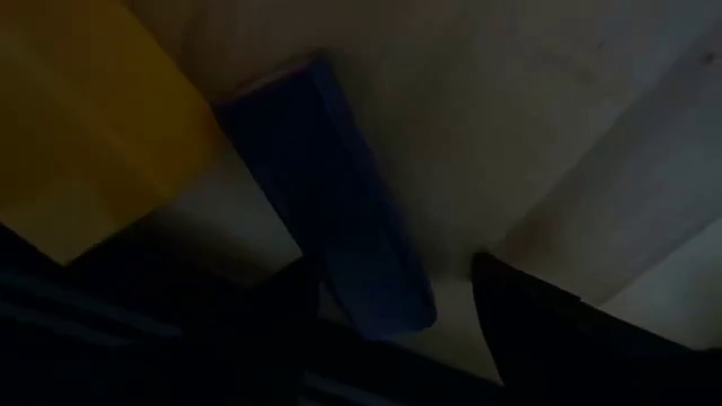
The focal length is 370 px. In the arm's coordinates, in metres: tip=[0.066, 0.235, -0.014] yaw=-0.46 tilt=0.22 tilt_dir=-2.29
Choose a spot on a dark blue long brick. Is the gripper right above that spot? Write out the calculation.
Dark blue long brick: at (337, 214)
Going straight down, the gripper lands at: (400, 266)
Gap right in the picture ≈ -0.015 m
Gap up in the picture ≈ 0.030 m
Picture right, in the arm's axes = (cos(yaw), sin(yaw)) = (cos(-0.46), sin(-0.46)) = (0.896, -0.444)
Picture up, in the arm's axes = (-sin(yaw), cos(yaw)) = (0.444, 0.896)
Move = gap right × picture right + gap up × picture up = -0.015 × (0.896, -0.444) + 0.030 × (0.444, 0.896) = (0.000, 0.034) m
New position = tip + move = (0.066, 0.235) + (0.000, 0.034) = (0.066, 0.269) m
Distance to move = √(0.000² + 0.034²) = 0.034 m
Lined up (within 0.02 m)? 0.034 ≥ 0.02, so no
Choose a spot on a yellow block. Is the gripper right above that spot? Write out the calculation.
Yellow block: at (86, 124)
Going straight down, the gripper lands at: (400, 266)
Gap right in the picture ≈ -0.051 m
Gap up in the picture ≈ 0.055 m
Picture right, in the arm's axes = (cos(yaw), sin(yaw)) = (cos(-0.46), sin(-0.46)) = (0.896, -0.444)
Picture up, in the arm's axes = (-sin(yaw), cos(yaw)) = (0.444, 0.896)
Move = gap right × picture right + gap up × picture up = -0.051 × (0.896, -0.444) + 0.055 × (0.444, 0.896) = (-0.021, 0.072) m
New position = tip + move = (0.066, 0.235) + (-0.021, 0.072) = (0.045, 0.307) m
Distance to move = √((-0.021)² + 0.072²) = 0.075 m
Lined up (within 0.02 m)? 0.075 ≥ 0.02, so no
